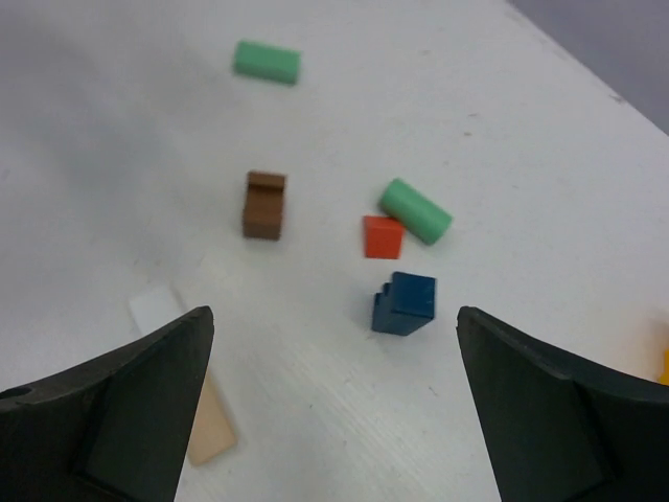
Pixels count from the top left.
Q1. For my lab report, what is the width of the small brown notched wooden block near x=263, y=209? In cm, please. Number only.
A1. 2.7

Q2. Can you estimate how long the small brown notched wooden block near x=263, y=209 is? In cm, please. Number only.
A2. 4.8

Q3. How wide do my fingers need to spread to hold the red wooden block near x=384, y=232? In cm, please. Number only.
A3. 3.0

Q4. Who's farther from the camera here, the blue notched wooden block near x=405, y=300 or the red wooden block near x=384, y=232?
A4. red wooden block

Q5. Along the viewing direction, how far away is the small brown notched wooden block near x=263, y=209? In cm, please. Number only.
A5. 30.5

